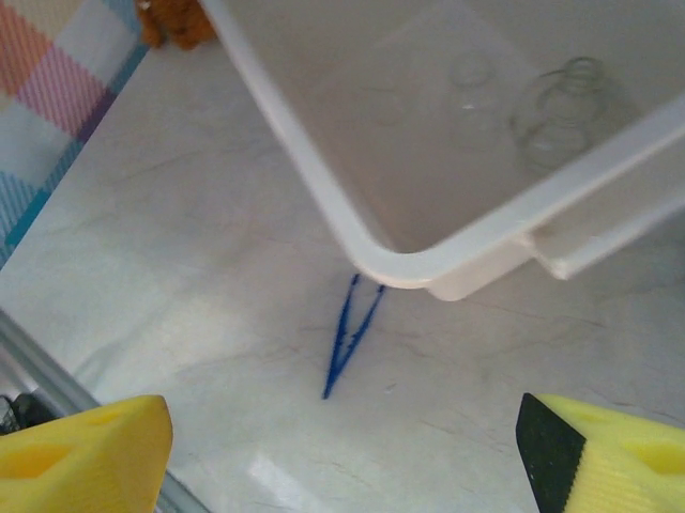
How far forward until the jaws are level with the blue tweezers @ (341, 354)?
8.4 inches
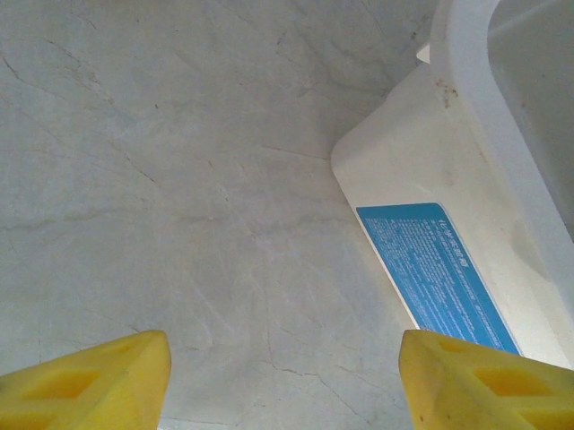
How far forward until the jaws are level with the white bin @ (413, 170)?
3.3 inches
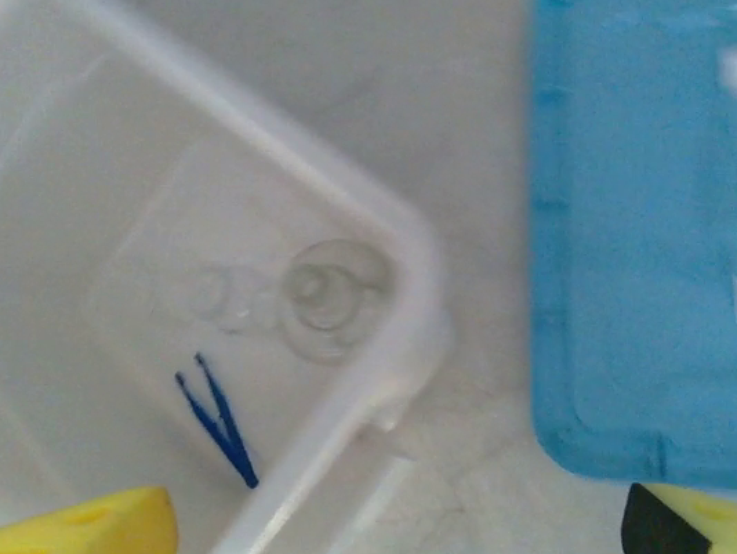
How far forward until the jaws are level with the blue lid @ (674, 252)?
9.0 inches
